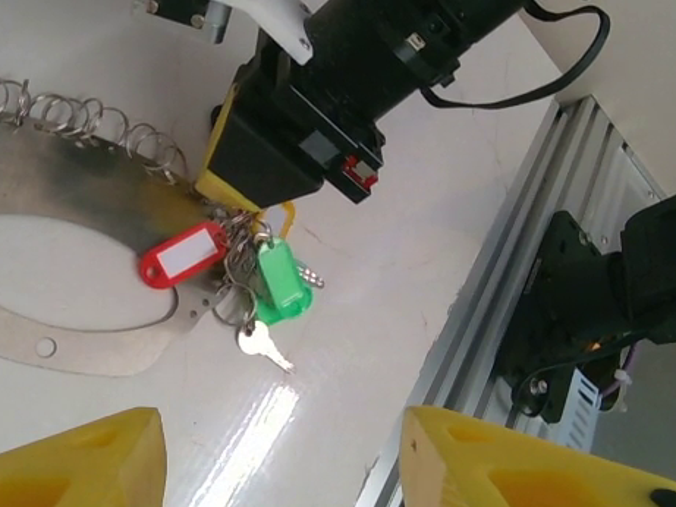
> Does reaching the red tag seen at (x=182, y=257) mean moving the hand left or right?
left
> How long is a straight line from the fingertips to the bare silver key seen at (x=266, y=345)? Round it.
approx. 9 in
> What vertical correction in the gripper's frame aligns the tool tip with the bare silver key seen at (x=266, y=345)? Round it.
down: 5 in
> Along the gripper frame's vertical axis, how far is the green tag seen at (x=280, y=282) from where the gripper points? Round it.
down: 4 in
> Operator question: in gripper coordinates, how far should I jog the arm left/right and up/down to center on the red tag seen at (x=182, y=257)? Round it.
left: 2 in and down: 3 in
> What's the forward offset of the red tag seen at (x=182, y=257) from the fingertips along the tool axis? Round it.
approx. 8 in
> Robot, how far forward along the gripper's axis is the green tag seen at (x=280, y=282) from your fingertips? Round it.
approx. 8 in
